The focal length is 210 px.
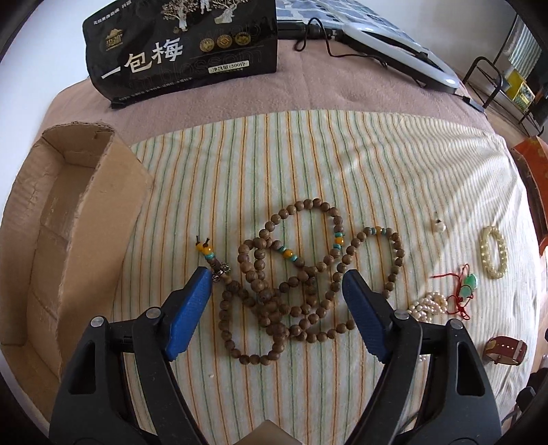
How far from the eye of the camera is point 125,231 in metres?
0.12

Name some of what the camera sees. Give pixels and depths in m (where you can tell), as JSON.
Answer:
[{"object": "black snack bag", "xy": [181, 51], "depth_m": 0.165}, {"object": "long brown wooden bead necklace", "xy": [291, 273]}, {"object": "pale bead bracelet", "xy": [493, 251]}, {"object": "open cardboard box", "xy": [51, 219]}, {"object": "pearl strand", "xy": [428, 303]}, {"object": "red watch", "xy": [505, 350]}]

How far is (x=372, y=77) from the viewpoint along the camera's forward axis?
223 mm

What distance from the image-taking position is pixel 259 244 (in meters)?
0.13

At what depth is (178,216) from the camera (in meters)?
0.14

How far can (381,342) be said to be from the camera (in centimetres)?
6.2

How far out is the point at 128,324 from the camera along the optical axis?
0.06 m

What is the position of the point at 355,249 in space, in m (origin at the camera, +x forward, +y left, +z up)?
(0.131, -0.053, -0.022)

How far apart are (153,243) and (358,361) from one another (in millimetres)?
163

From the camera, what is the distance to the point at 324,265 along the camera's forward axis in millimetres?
126

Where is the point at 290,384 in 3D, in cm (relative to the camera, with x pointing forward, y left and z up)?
(10.2, -1.0, -10.6)

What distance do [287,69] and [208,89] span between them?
0.10 m

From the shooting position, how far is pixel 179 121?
0.597 feet

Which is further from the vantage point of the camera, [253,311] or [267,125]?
[267,125]

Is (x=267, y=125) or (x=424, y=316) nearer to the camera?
(x=424, y=316)

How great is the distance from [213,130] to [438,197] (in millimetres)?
213

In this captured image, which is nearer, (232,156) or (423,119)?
(232,156)

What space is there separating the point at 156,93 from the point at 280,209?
0.22 meters
